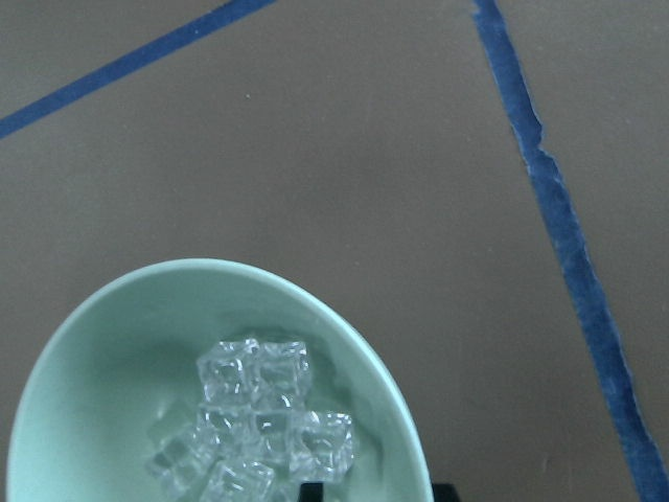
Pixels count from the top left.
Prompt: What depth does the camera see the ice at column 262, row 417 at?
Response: 17.8 cm

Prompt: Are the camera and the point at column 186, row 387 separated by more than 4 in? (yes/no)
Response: yes

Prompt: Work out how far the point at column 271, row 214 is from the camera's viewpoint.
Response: 19.6 cm

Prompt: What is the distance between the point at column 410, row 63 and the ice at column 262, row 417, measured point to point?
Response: 14.4 cm

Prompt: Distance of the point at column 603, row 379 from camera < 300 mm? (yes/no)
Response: yes

